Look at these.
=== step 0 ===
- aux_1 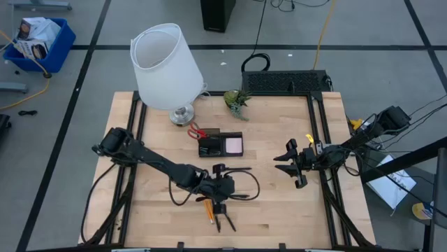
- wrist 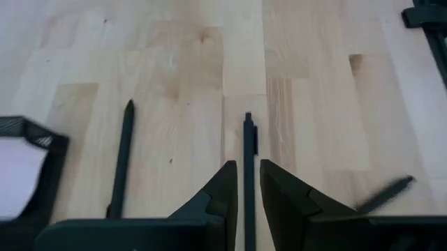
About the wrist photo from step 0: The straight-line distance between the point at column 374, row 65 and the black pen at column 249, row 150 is 16.7 cm.
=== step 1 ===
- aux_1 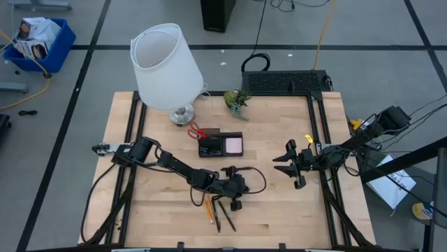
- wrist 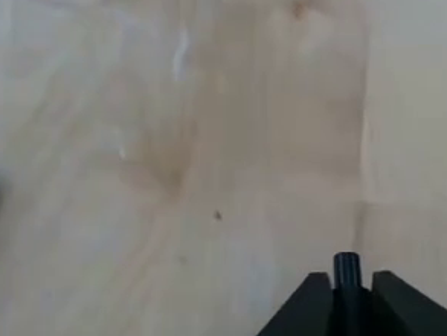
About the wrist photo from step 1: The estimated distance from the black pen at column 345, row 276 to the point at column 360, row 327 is 1.2 cm.
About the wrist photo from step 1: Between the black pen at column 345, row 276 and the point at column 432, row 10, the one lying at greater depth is the point at column 432, row 10.
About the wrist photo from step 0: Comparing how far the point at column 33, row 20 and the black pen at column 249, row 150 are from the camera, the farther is the point at column 33, row 20.
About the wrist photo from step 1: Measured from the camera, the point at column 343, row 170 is 13.1 cm away.
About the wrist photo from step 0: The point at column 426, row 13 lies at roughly 25.6 cm from the camera.
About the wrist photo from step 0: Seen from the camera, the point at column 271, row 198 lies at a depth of 8.6 cm.
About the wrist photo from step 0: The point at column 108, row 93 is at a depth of 24.5 cm.
